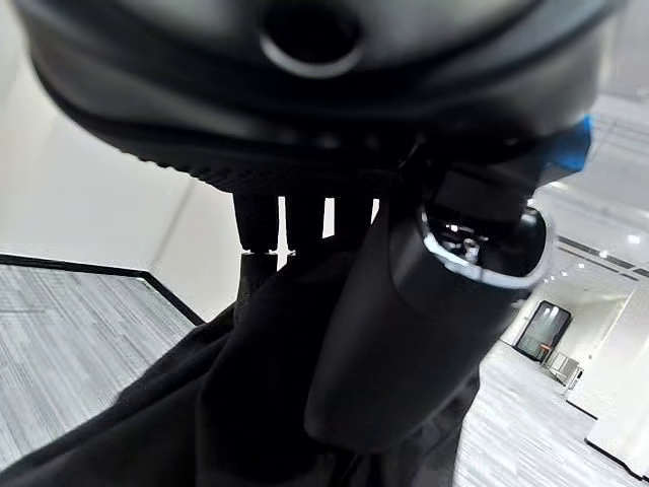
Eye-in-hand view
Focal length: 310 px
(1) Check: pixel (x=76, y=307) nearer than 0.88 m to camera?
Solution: No.
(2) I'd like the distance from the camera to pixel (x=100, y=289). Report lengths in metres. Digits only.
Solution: 1.42
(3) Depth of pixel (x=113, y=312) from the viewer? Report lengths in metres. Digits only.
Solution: 1.32
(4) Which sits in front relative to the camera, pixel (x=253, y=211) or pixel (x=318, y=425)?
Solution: pixel (x=318, y=425)
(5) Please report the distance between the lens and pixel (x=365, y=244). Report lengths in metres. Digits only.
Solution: 0.06
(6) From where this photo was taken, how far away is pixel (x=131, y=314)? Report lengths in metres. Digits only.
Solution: 1.37
